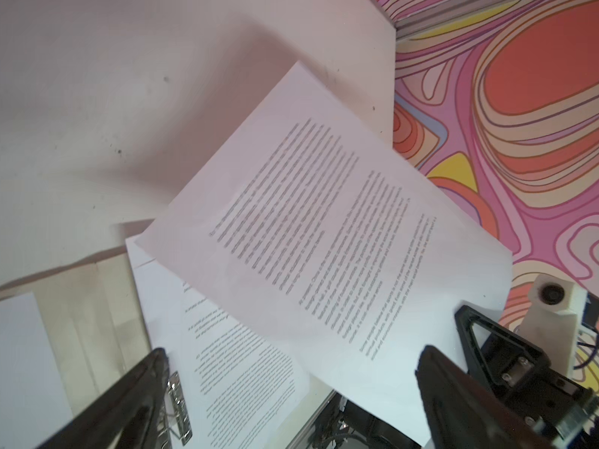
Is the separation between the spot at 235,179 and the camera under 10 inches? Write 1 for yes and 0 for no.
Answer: 1
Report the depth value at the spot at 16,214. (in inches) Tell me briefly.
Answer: The z-distance from the camera to the spot at 16,214 is 5.9 inches.
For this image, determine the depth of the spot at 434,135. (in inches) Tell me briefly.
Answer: The spot at 434,135 is at a depth of 25.3 inches.
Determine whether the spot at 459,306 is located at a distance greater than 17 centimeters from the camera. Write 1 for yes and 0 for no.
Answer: 1
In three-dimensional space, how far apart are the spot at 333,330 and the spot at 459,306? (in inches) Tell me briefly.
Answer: The distance from the spot at 333,330 to the spot at 459,306 is 5.3 inches.
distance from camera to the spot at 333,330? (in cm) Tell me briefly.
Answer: The spot at 333,330 is at a depth of 19.8 centimeters.
